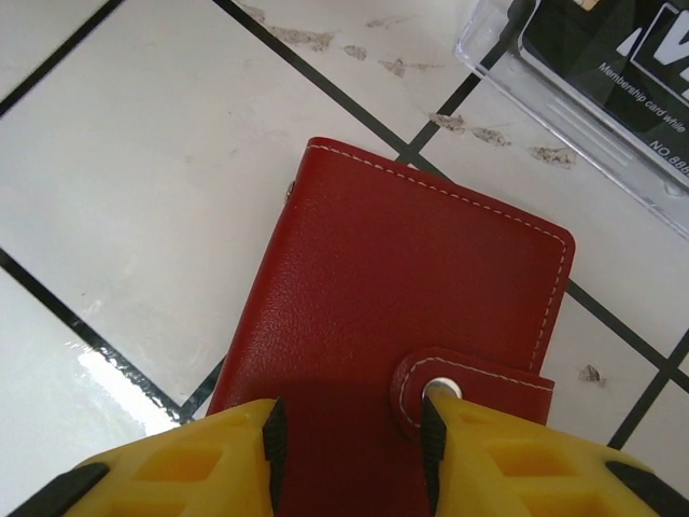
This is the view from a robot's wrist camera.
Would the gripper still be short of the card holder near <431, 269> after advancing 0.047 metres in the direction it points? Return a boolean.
false

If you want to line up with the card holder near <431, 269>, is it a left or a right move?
Pretty sure it's right.

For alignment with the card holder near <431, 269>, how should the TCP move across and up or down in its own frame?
It's 0.020 metres to the right and 0.022 metres up.

